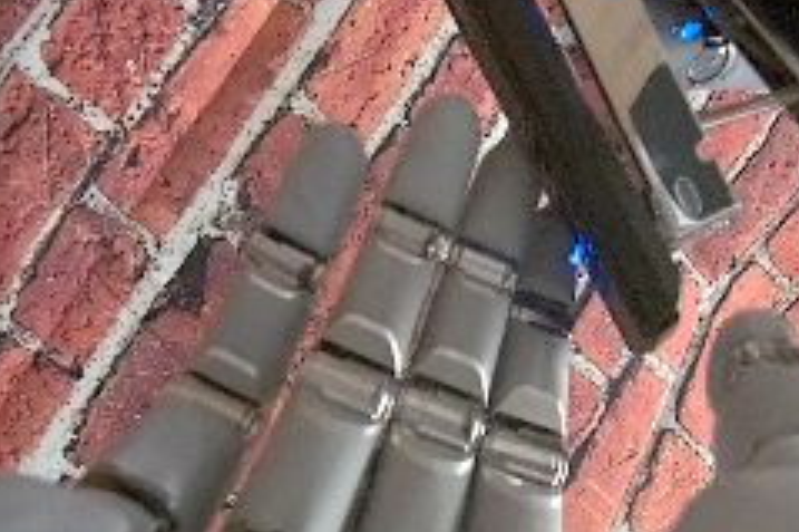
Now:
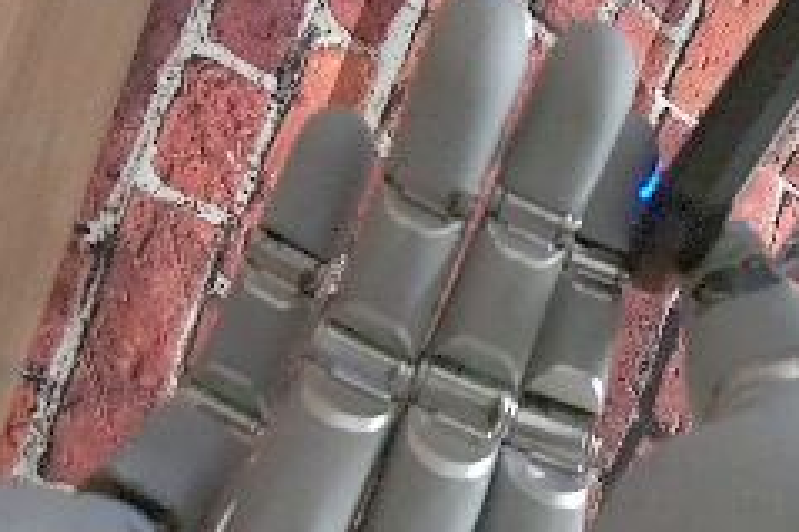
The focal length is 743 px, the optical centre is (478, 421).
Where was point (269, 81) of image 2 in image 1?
[189, 2]
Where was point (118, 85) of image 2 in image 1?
out of view
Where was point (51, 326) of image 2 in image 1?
out of view
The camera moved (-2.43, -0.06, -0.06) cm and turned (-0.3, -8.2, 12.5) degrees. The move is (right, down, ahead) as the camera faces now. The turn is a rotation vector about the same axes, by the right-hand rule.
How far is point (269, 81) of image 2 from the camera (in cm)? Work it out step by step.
Match in image 1: (189, 2)
Lens distortion: small, but non-square pixels can throw off triangulation
Estimated depth ≈ 51.2 cm
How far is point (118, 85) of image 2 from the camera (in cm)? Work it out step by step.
Match in image 1: out of view, so can't triangulate
Estimated depth ≈ 46.5 cm
